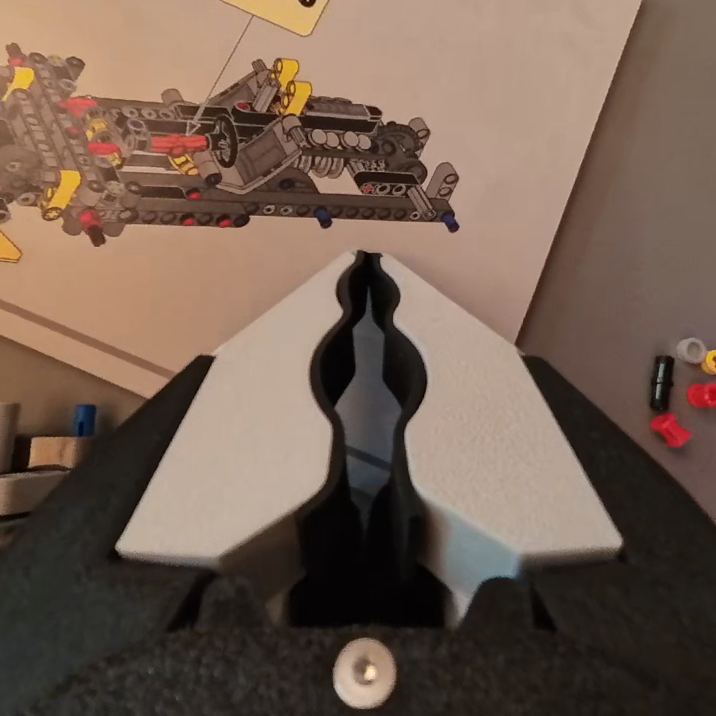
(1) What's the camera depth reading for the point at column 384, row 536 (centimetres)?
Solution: 14.6
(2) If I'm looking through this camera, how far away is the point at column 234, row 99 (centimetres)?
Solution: 15.4
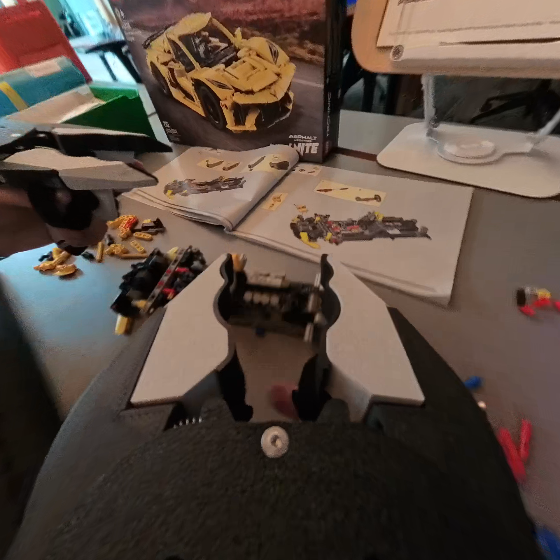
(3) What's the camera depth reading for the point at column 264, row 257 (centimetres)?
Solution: 28.8
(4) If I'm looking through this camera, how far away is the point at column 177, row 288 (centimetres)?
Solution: 24.2
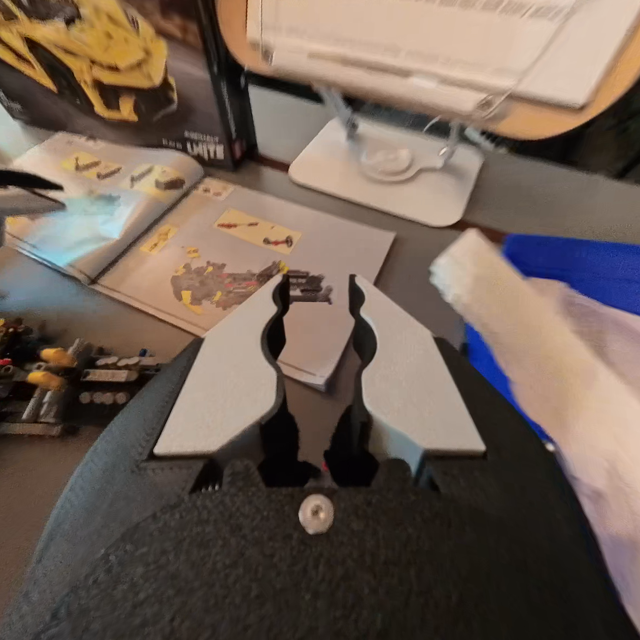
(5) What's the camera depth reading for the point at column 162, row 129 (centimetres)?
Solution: 36.9
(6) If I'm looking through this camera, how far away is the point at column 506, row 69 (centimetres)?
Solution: 20.2
